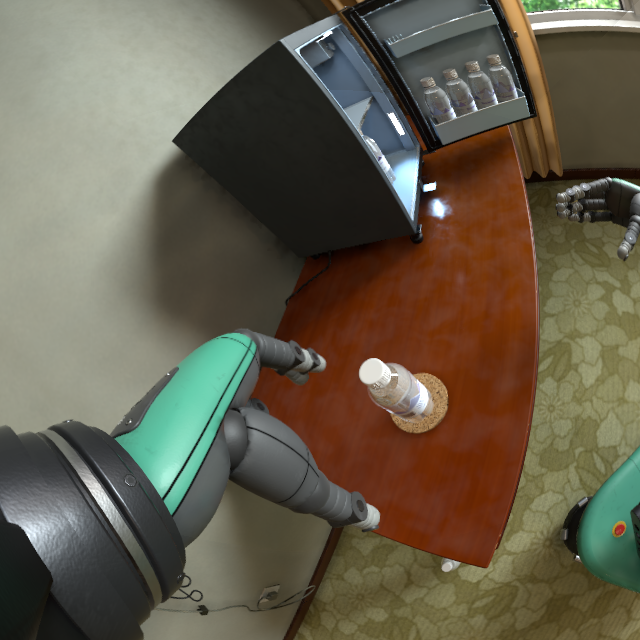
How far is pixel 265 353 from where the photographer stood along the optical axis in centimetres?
14.9

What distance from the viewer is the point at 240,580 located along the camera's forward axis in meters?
0.674

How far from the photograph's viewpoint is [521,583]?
21.63 inches

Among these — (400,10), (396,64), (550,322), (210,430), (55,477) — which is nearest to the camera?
(55,477)

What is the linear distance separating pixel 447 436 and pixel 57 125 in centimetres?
92.7

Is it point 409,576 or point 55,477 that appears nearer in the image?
point 55,477

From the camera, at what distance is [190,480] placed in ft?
0.211

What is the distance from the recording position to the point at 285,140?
44.7 cm

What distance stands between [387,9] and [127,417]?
802 mm

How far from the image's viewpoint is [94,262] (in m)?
0.447

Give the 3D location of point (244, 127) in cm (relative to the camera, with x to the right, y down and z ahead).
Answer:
(-13.5, -34.4, 43.4)

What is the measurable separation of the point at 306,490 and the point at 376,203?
0.533 meters

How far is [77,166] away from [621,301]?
1.816m

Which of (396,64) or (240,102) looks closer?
(240,102)

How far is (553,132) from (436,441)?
1528mm

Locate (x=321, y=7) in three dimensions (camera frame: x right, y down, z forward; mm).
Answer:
(7, -1472, 815)

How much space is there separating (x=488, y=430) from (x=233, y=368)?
1.292 feet

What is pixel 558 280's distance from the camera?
3.304 ft

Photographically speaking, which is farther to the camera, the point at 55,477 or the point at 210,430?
the point at 210,430

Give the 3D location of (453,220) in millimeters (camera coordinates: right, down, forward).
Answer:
(292, -218, 572)

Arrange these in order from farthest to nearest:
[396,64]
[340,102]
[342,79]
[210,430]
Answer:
[340,102]
[342,79]
[396,64]
[210,430]

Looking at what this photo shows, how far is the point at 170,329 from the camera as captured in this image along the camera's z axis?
582 mm

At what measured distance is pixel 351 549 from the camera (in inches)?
39.11
